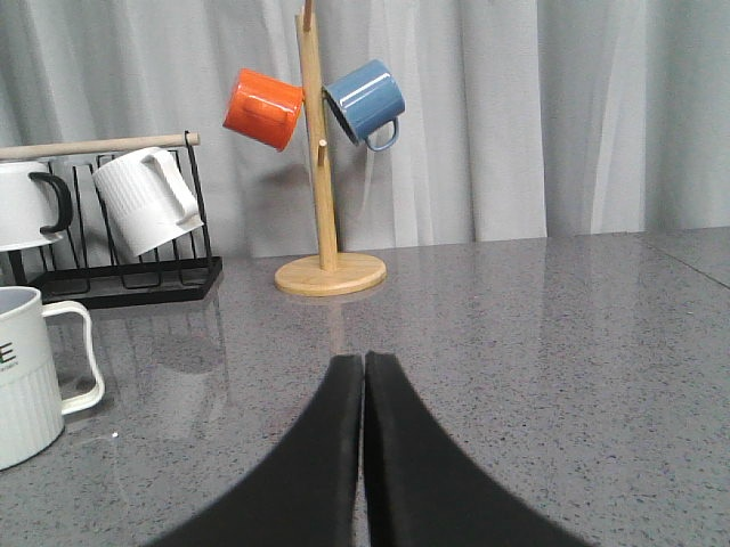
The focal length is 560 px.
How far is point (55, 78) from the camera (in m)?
0.758
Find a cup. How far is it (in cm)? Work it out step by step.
Position in the image: (265, 105)
Endpoints: (230, 98), (296, 121)
Apparent size = √((296 - 230)² + (121 - 98)²) = 70 px
Actual size ≈ 7.2 cm
Depth = focal length × actual size / apparent size = 560 × 7.2 / 70 = 57.6 cm
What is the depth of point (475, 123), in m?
0.719
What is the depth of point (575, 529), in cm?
26.9
